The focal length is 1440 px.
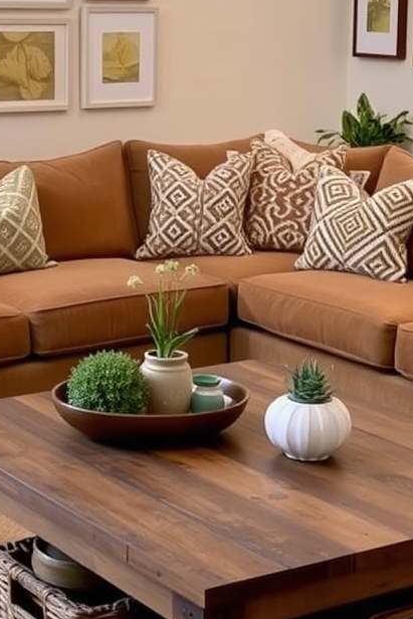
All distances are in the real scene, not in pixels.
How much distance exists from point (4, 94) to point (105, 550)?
3.37 meters

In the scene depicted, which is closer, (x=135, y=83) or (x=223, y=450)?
(x=223, y=450)

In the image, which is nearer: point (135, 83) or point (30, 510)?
point (30, 510)

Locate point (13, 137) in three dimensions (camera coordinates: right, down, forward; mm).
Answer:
(-779, -696, 5765)

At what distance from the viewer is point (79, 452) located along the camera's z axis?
9.97 ft

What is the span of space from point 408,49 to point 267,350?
2.00m

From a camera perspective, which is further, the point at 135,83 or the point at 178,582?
the point at 135,83

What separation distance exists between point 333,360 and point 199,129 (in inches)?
75.0

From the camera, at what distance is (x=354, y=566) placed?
2.53 metres

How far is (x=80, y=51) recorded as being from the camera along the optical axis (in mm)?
5862

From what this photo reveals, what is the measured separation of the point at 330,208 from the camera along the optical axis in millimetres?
5158

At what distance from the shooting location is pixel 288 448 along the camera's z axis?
3.00m

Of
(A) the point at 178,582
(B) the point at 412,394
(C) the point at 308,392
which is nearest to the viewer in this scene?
(A) the point at 178,582

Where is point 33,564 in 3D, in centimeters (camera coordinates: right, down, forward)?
(-36, 53, 301)

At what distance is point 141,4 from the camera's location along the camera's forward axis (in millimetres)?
5983

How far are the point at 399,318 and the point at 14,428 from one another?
168cm

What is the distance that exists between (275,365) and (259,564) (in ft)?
5.37

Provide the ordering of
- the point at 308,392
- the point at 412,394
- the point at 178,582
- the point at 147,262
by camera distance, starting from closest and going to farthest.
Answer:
the point at 178,582, the point at 308,392, the point at 412,394, the point at 147,262

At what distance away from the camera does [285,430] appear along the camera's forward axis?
118 inches

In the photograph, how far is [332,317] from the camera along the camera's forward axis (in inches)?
182

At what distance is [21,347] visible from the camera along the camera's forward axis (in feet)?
14.8

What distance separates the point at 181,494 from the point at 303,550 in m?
0.36

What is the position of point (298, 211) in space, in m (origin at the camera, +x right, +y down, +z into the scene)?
(0.35, -0.37, 5.45)
